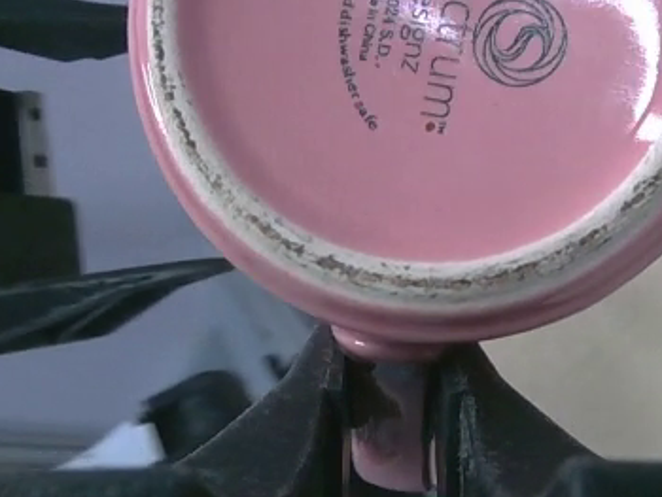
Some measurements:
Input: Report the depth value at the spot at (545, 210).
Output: 9.3 centimetres.
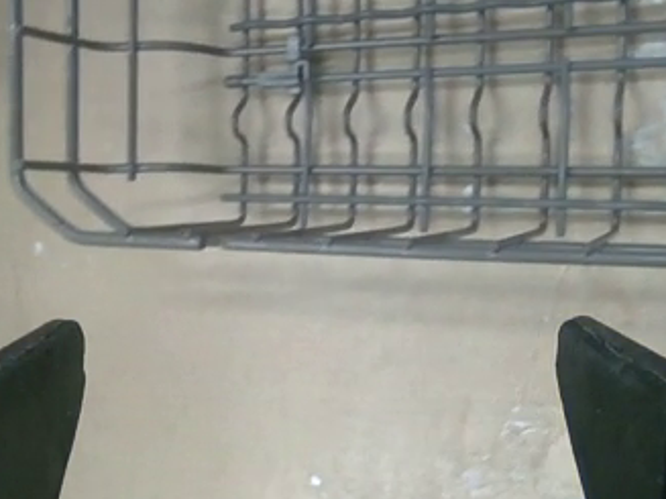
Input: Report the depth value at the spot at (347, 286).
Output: 38.8 centimetres.
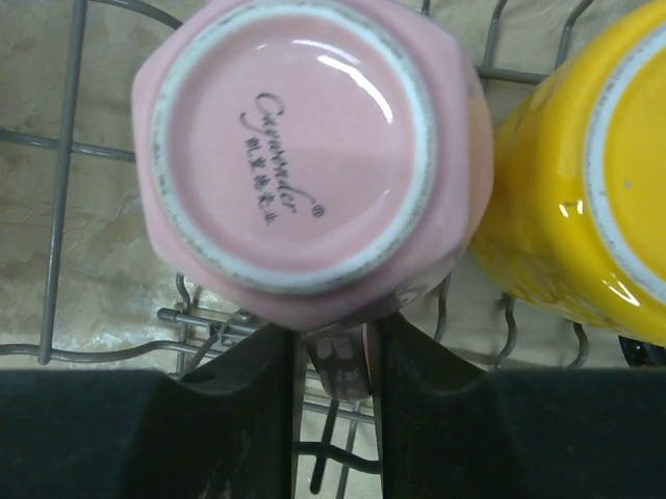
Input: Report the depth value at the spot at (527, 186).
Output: 9.8 centimetres.
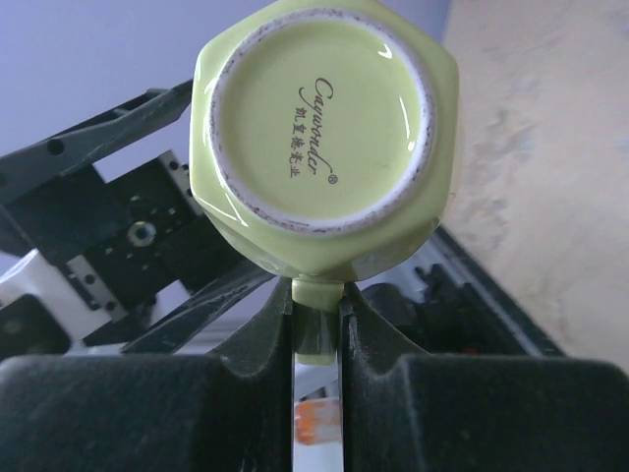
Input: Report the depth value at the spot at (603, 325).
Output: 30.9 centimetres.
